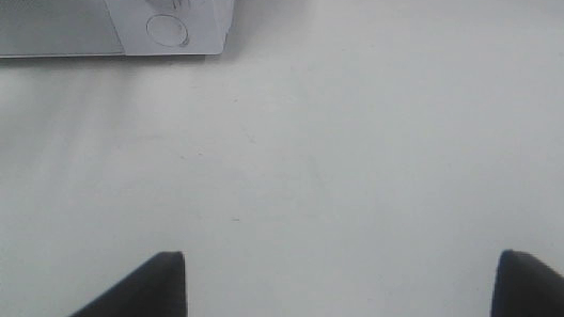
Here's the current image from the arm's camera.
Prompt: From this photo, how wide is the small round button at pixel (167, 30)? Round it.
Response: Around 4 centimeters.

Prompt: Camera distance of the small round button at pixel (167, 30)? Round it.
Response: Around 49 centimeters.

